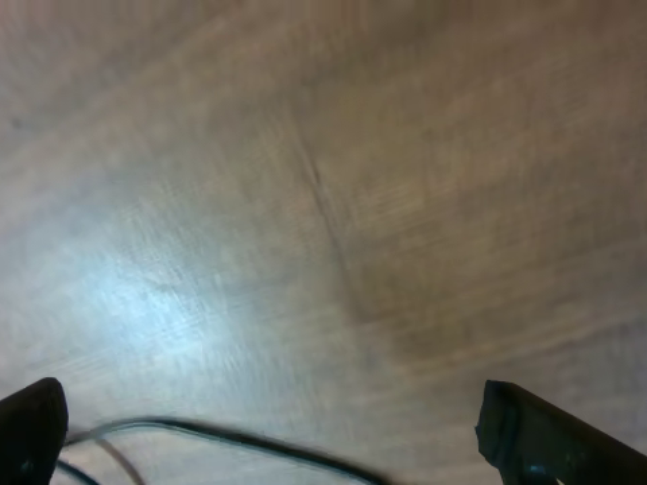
farther target (the surface at (286, 155), the surface at (547, 107)) ... surface at (286, 155)
distance camera to the surface at (616, 412) (inches) ... 5.1
the surface at (239, 193) distance from lens (inches) ... 6.3
which farther the surface at (391, 384) vs the surface at (580, 465) ... surface at (391, 384)
direct distance the surface at (286, 155)–the surface at (239, 193) (inches) ... 0.9
the surface at (321, 306) observed depth (inches) ... 6.0
